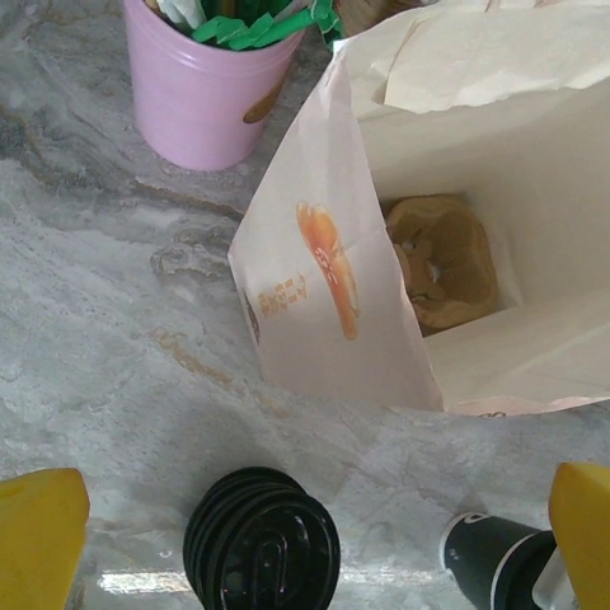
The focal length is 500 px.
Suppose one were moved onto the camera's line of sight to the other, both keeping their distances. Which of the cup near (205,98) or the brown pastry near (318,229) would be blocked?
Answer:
the cup
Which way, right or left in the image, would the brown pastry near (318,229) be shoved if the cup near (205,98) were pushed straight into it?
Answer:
right
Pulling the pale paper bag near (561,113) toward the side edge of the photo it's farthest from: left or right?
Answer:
left
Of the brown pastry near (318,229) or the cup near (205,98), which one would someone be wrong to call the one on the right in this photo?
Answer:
the cup
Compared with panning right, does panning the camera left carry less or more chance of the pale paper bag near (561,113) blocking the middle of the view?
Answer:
less
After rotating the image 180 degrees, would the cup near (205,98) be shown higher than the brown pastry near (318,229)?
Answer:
no
